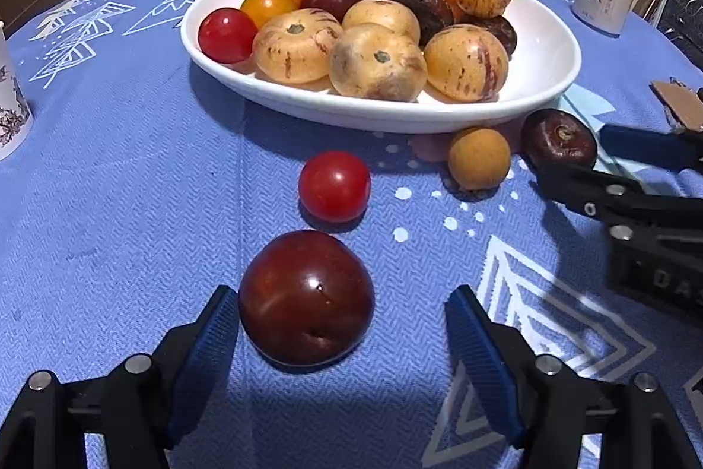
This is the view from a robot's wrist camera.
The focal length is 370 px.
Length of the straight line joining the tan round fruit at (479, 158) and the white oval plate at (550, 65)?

approximately 11.4 cm

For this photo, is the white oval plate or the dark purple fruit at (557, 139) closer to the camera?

the dark purple fruit

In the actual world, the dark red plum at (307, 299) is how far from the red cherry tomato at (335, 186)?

approximately 4.8 cm

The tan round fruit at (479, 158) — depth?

approximately 13.6 cm

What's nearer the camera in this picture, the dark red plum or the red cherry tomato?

the dark red plum

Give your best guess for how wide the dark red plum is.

approximately 3.9 cm

